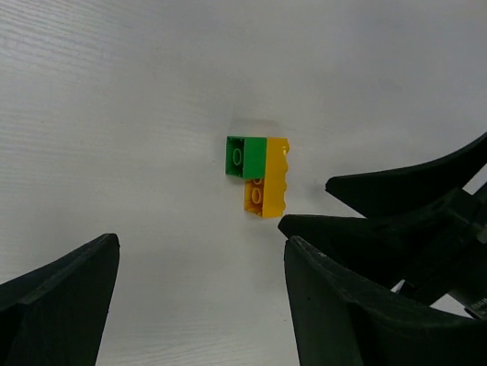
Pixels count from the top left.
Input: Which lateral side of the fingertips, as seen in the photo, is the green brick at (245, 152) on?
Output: Right
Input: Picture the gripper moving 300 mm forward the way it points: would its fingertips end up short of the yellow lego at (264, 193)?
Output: No
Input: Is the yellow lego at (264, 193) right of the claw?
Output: Yes
